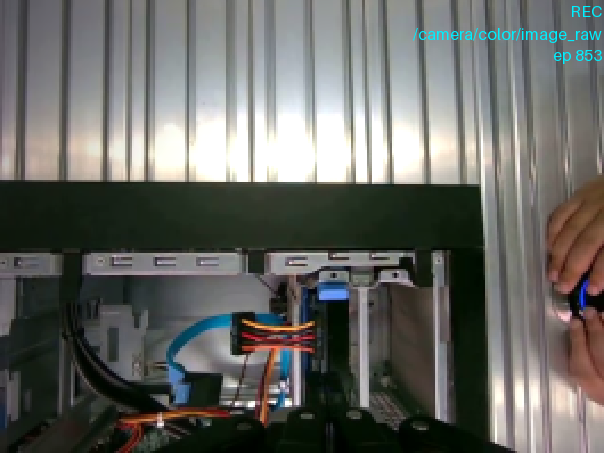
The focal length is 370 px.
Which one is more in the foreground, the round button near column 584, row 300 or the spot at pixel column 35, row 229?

spot at pixel column 35, row 229

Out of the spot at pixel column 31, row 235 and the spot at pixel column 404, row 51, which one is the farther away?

spot at pixel column 404, row 51

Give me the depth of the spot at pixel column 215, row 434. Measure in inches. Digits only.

4.0

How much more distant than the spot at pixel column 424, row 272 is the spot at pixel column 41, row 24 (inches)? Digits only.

6.1

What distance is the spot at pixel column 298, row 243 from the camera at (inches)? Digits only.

7.8

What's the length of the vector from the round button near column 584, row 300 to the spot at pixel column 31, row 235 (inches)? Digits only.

18.2

